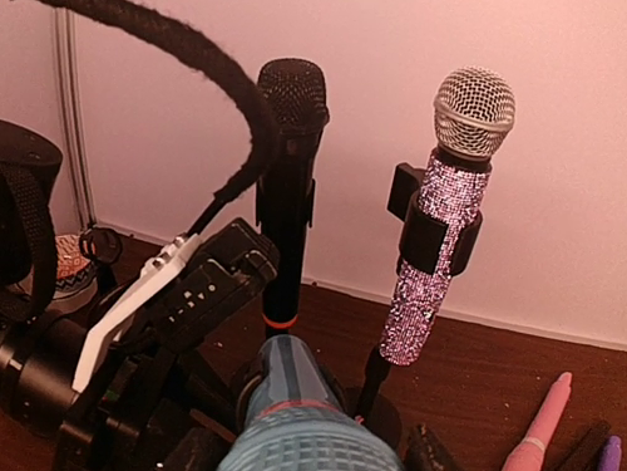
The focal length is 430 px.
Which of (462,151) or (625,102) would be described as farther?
(625,102)

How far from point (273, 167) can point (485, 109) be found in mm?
137

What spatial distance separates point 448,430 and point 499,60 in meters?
0.481

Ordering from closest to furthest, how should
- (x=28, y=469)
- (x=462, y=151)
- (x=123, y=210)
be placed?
(x=462, y=151), (x=28, y=469), (x=123, y=210)

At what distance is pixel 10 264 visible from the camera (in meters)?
0.147

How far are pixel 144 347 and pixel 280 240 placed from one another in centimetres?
15.8

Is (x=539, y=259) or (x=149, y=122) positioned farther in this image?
(x=149, y=122)

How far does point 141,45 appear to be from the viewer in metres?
0.604

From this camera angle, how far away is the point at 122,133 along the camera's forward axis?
696mm

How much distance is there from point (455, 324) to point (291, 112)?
20.83 inches

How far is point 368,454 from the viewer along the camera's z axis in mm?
72

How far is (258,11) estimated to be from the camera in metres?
0.538

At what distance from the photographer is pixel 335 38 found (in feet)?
1.751

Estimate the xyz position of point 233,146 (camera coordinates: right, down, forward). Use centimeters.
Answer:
(-12.6, -14.0, 65.5)

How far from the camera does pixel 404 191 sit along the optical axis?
1.045 feet

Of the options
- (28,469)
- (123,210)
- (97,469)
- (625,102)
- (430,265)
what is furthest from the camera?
(123,210)

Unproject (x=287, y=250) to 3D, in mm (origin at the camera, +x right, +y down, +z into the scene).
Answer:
(-20, 12, 327)

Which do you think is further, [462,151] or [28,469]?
[28,469]

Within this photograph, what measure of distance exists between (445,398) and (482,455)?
9.7cm

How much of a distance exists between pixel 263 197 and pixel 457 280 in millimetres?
476

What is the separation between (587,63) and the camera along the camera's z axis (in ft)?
1.498

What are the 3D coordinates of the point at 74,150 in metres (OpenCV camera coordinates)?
(-0.460, -0.162, 0.720)

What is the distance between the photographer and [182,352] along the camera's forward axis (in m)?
0.152
